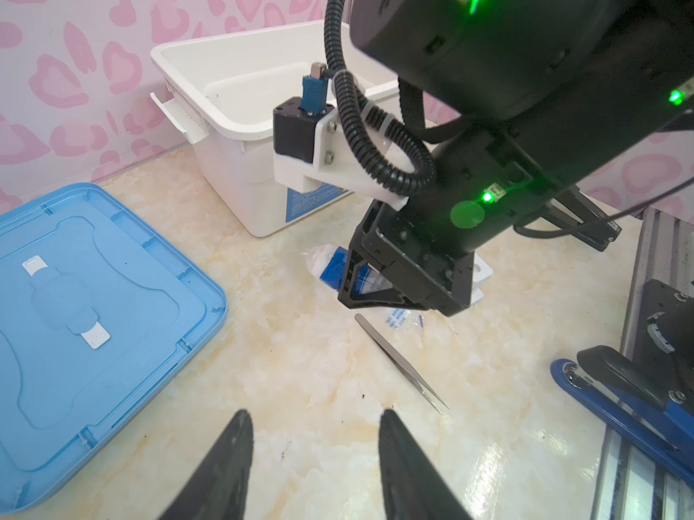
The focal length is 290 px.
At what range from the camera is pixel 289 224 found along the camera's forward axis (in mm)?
438

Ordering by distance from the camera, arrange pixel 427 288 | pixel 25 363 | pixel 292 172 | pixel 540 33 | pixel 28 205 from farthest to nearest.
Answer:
pixel 28 205 → pixel 25 363 → pixel 292 172 → pixel 427 288 → pixel 540 33

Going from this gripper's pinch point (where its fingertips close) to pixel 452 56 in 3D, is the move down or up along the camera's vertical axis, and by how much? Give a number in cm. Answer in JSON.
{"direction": "up", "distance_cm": 10.7}

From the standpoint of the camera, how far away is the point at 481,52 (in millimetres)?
89

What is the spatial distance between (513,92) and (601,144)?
4.6cm

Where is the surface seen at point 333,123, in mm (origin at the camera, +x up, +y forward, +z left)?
(74, 168, 9)

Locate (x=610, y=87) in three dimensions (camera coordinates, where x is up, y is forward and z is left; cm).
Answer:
(5.4, 10.9, -8.7)

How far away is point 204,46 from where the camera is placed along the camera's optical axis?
38.0 centimetres

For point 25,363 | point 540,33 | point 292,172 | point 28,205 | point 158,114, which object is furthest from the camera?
point 158,114

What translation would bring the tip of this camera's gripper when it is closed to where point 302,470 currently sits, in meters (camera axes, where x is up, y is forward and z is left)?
(-0.128, 0.169, 0.030)

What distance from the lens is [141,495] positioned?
22.7 cm

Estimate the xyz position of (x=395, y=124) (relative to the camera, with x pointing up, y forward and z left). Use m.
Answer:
(0.063, 0.148, -0.023)

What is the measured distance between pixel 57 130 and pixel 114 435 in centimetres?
41.2

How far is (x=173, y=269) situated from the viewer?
35.1 cm

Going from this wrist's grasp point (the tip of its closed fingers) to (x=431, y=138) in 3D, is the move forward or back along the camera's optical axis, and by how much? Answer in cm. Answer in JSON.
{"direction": "forward", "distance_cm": 5.3}

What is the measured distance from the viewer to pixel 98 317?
0.977ft

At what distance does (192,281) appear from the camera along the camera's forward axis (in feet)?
1.140

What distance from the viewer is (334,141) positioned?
0.178 m

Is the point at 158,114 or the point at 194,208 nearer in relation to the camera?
the point at 194,208

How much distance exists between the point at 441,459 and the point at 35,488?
13.96 inches

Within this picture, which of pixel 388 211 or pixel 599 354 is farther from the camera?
pixel 599 354

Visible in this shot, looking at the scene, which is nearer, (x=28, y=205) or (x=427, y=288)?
(x=427, y=288)

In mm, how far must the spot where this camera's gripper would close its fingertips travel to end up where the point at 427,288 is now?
92

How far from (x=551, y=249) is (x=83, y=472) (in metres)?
0.641

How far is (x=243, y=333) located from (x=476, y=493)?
0.883ft

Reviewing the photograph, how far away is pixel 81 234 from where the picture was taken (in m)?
0.355

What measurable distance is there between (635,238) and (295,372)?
2.012 ft
